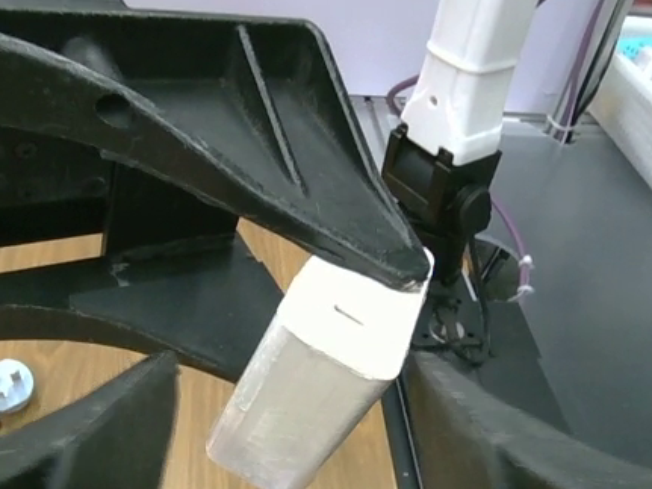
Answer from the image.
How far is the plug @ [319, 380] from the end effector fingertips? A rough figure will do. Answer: The gap is 3 centimetres.
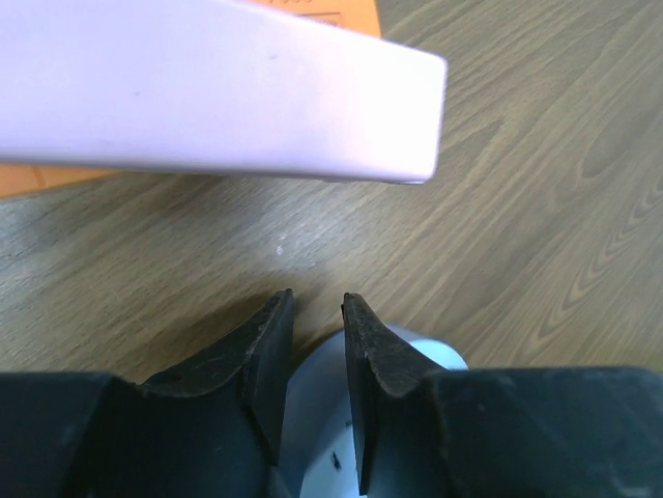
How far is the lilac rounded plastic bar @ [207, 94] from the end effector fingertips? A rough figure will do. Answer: The gap is 10 centimetres.
